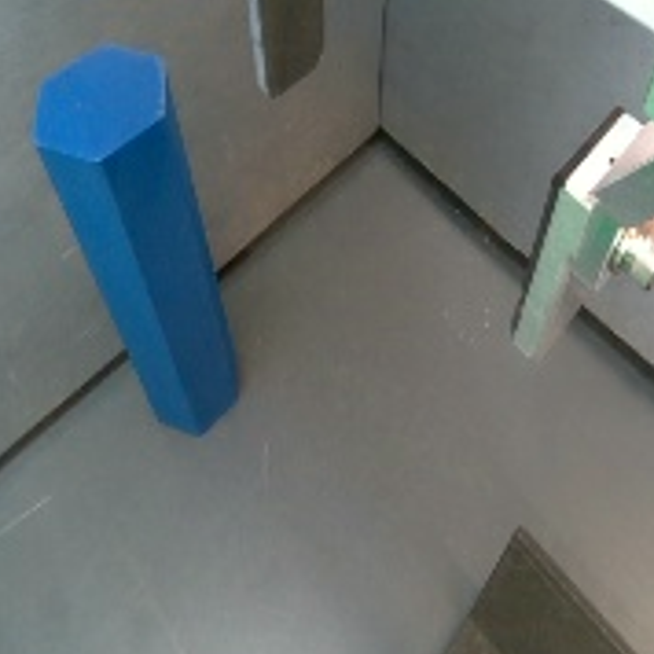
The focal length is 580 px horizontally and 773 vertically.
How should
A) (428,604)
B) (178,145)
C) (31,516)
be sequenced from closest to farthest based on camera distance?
1. (178,145)
2. (428,604)
3. (31,516)

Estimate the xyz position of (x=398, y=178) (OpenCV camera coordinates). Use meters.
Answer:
(0.050, -0.077, 0.392)

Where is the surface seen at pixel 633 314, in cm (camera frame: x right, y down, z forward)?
(17.1, -0.5, 31.0)

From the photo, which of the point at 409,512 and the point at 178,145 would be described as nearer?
the point at 178,145

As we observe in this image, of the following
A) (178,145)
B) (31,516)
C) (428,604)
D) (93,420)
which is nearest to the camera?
(178,145)

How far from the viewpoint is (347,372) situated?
1.075 feet

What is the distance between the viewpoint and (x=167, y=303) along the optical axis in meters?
0.249

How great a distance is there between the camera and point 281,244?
371 millimetres

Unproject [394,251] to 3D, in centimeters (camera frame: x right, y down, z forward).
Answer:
(4.4, -3.6, 36.4)

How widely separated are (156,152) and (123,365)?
156 millimetres

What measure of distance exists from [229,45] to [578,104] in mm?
210

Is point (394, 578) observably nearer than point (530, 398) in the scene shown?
Yes

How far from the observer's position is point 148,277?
234 mm

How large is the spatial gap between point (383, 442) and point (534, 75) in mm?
191

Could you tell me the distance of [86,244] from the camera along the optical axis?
0.754 feet

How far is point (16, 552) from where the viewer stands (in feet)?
0.965

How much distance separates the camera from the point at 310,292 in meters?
0.354

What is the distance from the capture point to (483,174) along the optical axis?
1.181 ft

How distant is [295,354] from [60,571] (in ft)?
0.467

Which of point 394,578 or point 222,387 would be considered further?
point 222,387

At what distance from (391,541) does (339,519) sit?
27mm

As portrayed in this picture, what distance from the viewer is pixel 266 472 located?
304 millimetres

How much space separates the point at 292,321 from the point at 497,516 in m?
0.142
